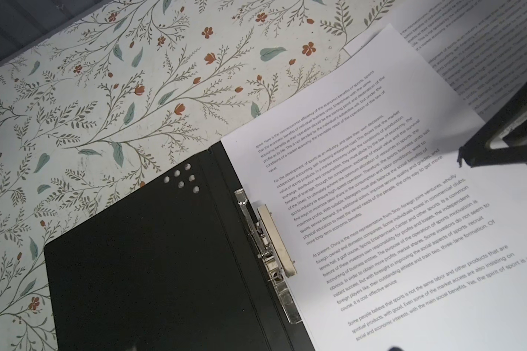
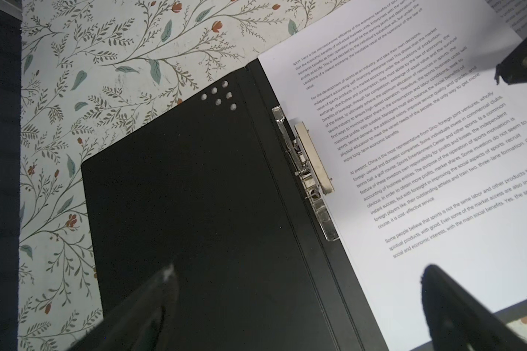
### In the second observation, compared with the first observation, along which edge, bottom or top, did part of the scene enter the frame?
bottom

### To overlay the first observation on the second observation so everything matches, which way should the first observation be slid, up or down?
up

